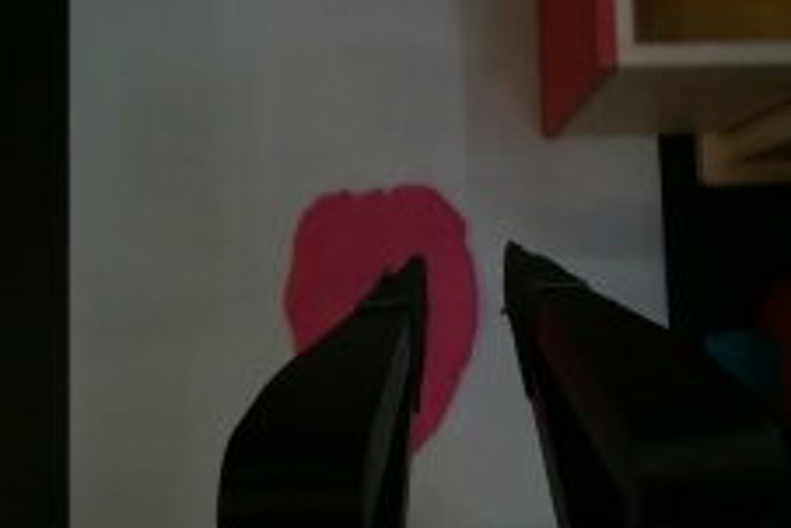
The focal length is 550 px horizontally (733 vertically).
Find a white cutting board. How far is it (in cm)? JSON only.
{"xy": [166, 155], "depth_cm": 28.4}
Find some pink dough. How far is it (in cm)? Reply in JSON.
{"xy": [344, 267], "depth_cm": 28.4}
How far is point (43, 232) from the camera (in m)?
0.281
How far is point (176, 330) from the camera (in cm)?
27.7
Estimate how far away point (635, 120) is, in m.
0.262
